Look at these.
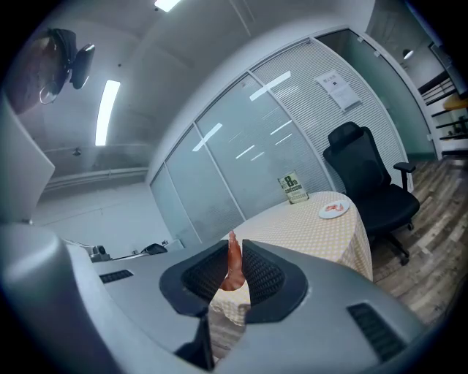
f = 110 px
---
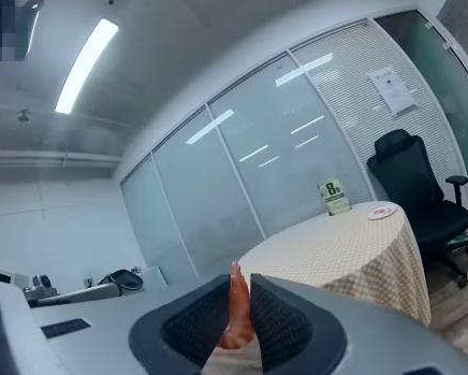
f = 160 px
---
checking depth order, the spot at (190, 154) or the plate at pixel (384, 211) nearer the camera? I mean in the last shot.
the plate at pixel (384, 211)

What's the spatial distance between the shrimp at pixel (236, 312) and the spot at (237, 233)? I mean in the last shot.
roughly 1.64 meters

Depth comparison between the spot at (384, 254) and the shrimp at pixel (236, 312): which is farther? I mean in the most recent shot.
the spot at (384, 254)

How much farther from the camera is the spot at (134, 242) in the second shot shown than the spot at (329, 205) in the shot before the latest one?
1.96 meters

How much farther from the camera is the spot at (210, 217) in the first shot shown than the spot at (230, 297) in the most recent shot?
1.58 meters

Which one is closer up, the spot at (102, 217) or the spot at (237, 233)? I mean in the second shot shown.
the spot at (237, 233)

